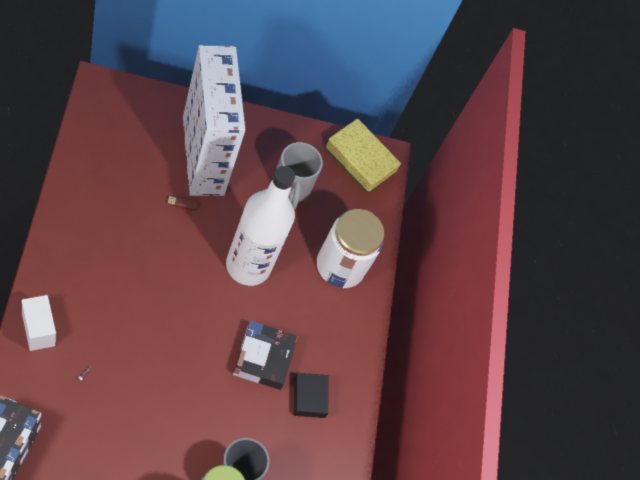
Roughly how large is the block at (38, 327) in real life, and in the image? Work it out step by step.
Physical size: about 7.6 cm
Edge pixels: (33, 298), (43, 347)
Apparent size = sqrt((43 - 33)^2 + (347 - 298)^2) = 50 px
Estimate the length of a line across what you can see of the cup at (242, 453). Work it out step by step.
Physical size: about 6.6 cm
Edge pixels: (229, 445), (266, 470)
Apparent size = sqrt((266 - 229)^2 + (470 - 445)^2) = 45 px
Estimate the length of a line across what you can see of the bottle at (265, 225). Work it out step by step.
Physical size: about 7.2 cm
Edge pixels: (242, 217), (287, 233)
Apparent size = sqrt((287 - 242)^2 + (233 - 217)^2) = 48 px
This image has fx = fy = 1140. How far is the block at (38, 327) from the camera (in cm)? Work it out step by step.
Depth = focal length * physical size / apparent size = 1140 * 7.6 / 50 = 173.3 cm
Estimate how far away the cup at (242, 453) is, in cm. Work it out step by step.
Depth = focal length * physical size / apparent size = 1140 * 6.6 / 45 = 167.2 cm
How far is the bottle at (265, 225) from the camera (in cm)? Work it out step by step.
Depth = focal length * physical size / apparent size = 1140 * 7.2 / 48 = 171.0 cm
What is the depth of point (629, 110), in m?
3.454
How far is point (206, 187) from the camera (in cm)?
189.2
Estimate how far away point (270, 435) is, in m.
1.756
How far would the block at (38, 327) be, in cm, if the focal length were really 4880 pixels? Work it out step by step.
Depth = focal length * physical size / apparent size = 4880 * 7.6 / 50 = 741.8 cm
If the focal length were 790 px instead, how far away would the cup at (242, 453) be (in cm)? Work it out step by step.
Depth = focal length * physical size / apparent size = 790 * 6.6 / 45 = 115.9 cm
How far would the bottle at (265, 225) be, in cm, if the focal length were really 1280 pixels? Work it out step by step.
Depth = focal length * physical size / apparent size = 1280 * 7.2 / 48 = 192.0 cm
